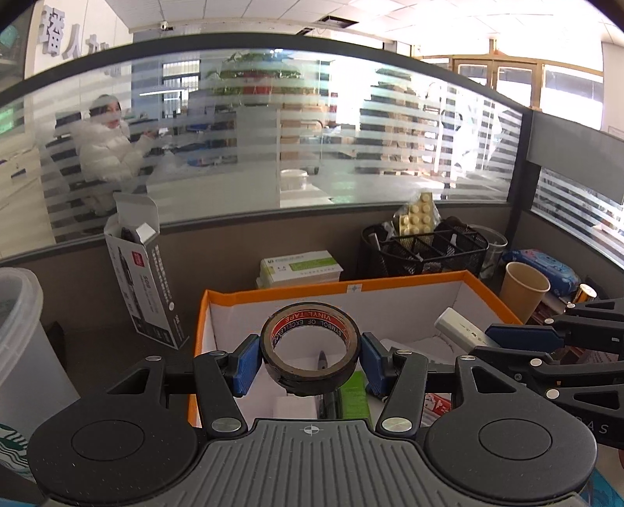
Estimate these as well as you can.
Input: Which way, rightward or leftward in the camera's view, must the white remote be slid to knock into the tape roll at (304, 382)?
Output: leftward
Input: Suppose the picture is spun 180°: on which side of the tape roll does the white remote land, right or left?
Output: left
